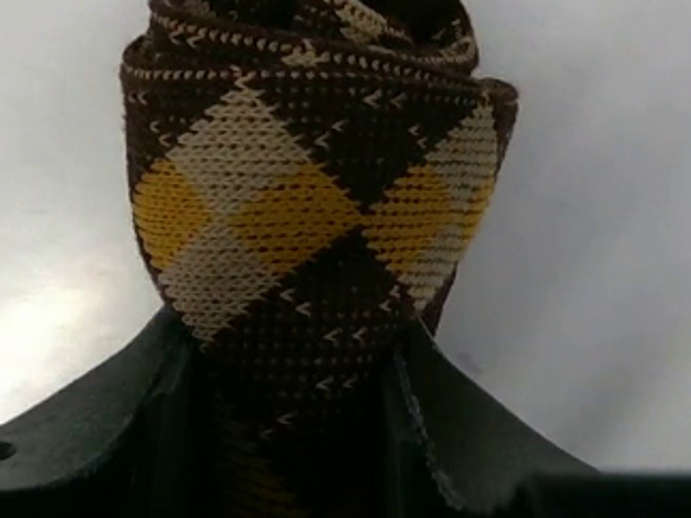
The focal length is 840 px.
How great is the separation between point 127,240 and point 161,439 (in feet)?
0.393

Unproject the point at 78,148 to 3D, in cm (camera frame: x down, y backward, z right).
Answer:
(-2.6, -19.4, -6.3)

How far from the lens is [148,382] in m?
0.097

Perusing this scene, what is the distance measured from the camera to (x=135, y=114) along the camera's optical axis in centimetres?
10.8

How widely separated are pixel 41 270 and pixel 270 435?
0.414 feet

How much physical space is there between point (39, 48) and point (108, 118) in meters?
0.023

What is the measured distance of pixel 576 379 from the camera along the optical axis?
204 millimetres

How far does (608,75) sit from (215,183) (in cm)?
13.4

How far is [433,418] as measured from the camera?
0.093 m

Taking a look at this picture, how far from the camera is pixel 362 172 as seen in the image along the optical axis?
0.342ft

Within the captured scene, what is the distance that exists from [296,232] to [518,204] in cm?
11.0

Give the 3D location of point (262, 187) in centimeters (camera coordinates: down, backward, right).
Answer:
(-0.9, -10.3, -1.0)

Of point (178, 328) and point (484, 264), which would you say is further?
point (484, 264)

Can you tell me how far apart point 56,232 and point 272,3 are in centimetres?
10.0

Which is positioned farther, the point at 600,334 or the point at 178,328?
the point at 600,334

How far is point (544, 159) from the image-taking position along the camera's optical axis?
20.3cm

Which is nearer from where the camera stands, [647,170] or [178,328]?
[178,328]

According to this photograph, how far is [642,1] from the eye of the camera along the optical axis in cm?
20.6

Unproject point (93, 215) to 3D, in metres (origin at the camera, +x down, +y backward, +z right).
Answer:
(-0.010, -0.194, -0.059)

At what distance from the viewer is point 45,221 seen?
19.3 cm

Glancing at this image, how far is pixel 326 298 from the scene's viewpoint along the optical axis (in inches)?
4.20
